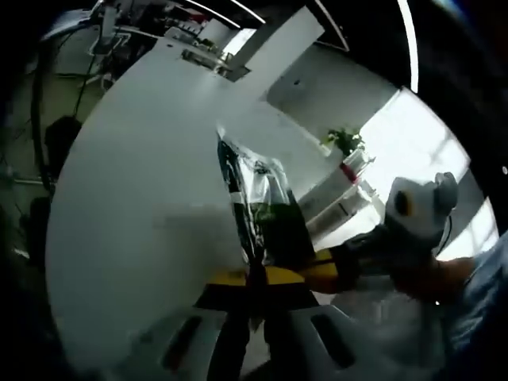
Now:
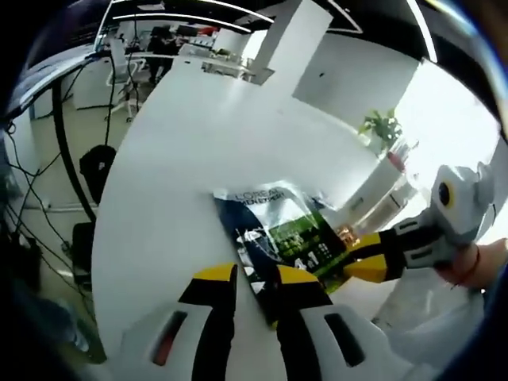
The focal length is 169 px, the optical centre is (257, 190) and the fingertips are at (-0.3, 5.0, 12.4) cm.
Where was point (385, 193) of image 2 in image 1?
[333, 200]
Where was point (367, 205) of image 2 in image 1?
[314, 210]
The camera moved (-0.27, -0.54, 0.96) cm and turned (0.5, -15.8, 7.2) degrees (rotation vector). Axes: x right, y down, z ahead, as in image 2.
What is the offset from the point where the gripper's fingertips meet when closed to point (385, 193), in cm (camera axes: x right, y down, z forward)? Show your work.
In image 1: (333, 200)
Lens distortion: too large to triangulate
Estimated depth ~ 19.9 cm
Right of the camera ~ 19.2 cm
Down from the camera ~ 0.5 cm
From the fingertips = (right, down, depth) - fingertips = (19.2, 0.5, 19.9) - (-0.3, 5.0, 12.4) = (19.5, -4.5, 7.5) cm
Between the fingers? no
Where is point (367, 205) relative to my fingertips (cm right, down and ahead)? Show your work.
In image 1: (314, 210)
Lens distortion: too large to triangulate
Estimated depth ~ 22.2 cm
Right of the camera ~ 17.2 cm
Down from the camera ~ 2.4 cm
From the fingertips = (right, down, depth) - fingertips = (17.2, 2.4, 22.2) - (-0.3, 5.0, 12.4) = (17.5, -2.6, 9.8) cm
Between the fingers? no
